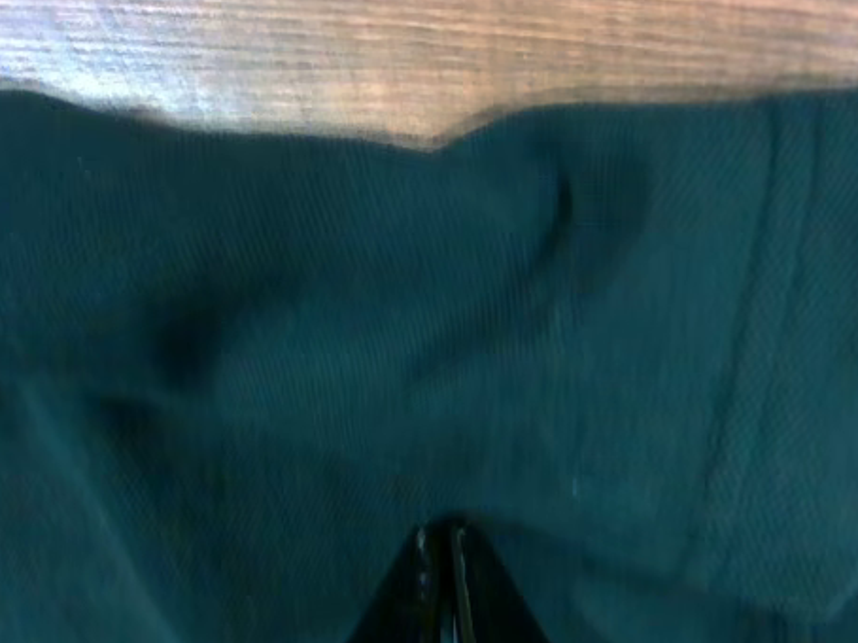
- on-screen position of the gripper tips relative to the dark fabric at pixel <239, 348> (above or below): Below
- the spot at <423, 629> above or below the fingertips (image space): Below
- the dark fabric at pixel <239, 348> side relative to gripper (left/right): Left
